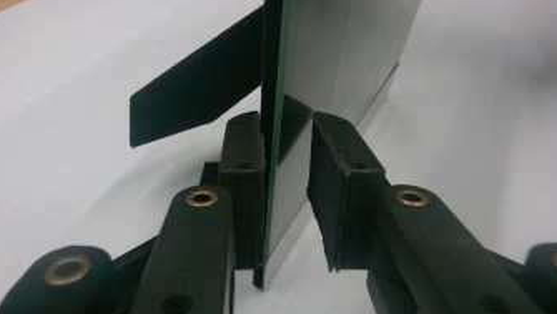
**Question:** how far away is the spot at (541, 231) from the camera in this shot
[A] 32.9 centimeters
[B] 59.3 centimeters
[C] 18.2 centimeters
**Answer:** C

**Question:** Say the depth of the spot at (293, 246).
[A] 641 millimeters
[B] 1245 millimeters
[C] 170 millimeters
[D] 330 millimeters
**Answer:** C

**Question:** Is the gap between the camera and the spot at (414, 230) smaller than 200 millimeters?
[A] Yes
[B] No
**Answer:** A

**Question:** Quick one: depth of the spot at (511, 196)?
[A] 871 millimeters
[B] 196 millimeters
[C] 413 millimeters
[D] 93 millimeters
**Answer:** B

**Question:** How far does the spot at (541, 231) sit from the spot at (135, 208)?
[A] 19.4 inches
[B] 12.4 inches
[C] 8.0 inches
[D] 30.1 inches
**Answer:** C

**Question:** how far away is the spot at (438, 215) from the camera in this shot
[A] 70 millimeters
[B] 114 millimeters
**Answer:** A

